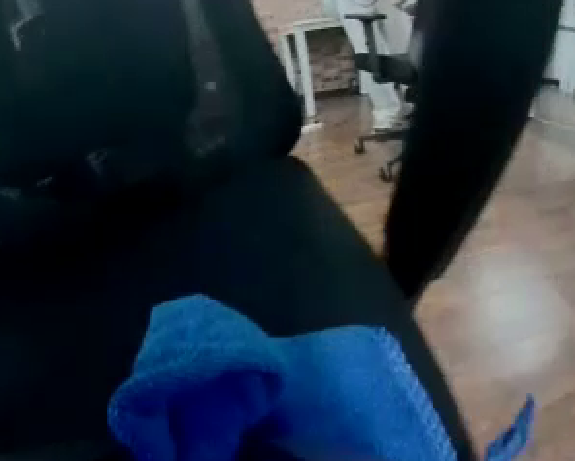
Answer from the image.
Note to self: check how much farther the surface at [72, 90] is from the camera than the surface at [237, 386]. Report lengths in centimetres. 12.7
Give me the range from the camera to the cloth located at [249, 399]. Report lengths in centimetres. 8.2
camera to the surface at [236, 456] distance pls
Report lengths in centimetres. 7.4
The surface at [12, 100] further away than the surface at [123, 423]? (Y/N) Y
Which object lies further away from the lens, the surface at [385, 59] or the surface at [459, 261]? surface at [385, 59]
